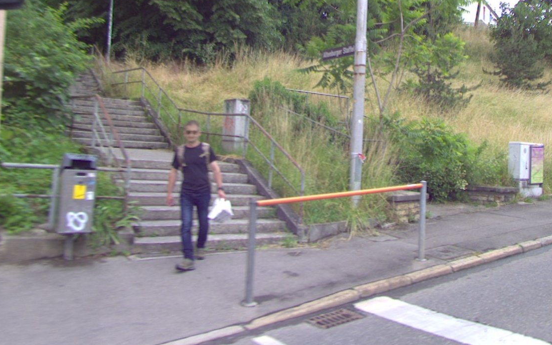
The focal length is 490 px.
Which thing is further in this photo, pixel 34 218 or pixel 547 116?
pixel 547 116

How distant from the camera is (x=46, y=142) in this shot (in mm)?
7443

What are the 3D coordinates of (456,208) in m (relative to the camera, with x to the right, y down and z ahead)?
(3.67, 0.71, 9.74)

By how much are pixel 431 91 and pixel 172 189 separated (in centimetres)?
1721

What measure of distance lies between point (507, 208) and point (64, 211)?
8.00 m

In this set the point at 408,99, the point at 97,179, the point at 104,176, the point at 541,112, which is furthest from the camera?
the point at 541,112

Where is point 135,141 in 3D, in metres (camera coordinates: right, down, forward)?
(-3.26, -0.72, 11.96)

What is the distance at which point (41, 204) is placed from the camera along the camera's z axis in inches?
252

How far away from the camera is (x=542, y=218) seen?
8681 mm

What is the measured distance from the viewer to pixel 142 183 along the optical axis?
7.81 meters

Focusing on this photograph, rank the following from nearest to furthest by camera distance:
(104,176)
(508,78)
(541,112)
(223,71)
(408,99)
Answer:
(104,176) → (408,99) → (223,71) → (541,112) → (508,78)

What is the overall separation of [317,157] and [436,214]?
8.38 feet

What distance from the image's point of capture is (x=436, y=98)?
18459 millimetres

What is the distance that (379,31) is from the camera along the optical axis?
30.5 feet

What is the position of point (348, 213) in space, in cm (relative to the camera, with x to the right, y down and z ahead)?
(124, 65, 828)

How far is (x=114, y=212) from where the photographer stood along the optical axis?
6.54m

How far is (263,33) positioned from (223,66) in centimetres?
319

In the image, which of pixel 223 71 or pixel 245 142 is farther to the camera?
pixel 223 71

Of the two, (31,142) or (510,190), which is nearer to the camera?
(31,142)

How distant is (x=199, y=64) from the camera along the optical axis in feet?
65.8

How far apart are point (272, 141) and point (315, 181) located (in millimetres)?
1105

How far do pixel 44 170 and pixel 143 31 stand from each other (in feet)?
46.1

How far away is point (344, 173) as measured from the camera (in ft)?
29.8
